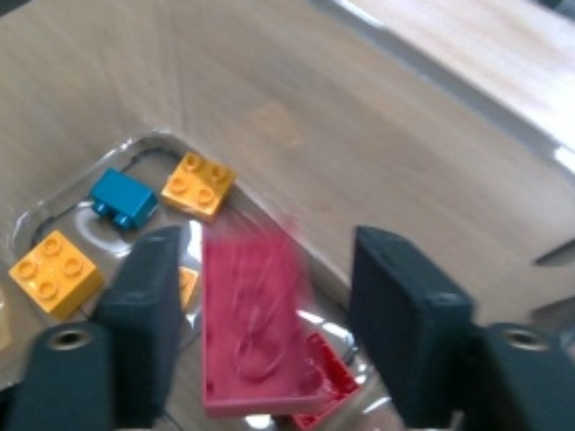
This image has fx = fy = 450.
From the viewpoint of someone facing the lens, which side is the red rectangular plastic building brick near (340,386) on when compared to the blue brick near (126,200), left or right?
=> Left.
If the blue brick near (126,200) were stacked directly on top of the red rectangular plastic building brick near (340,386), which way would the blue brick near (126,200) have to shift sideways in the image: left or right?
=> Right.
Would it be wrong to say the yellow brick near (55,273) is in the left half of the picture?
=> No.
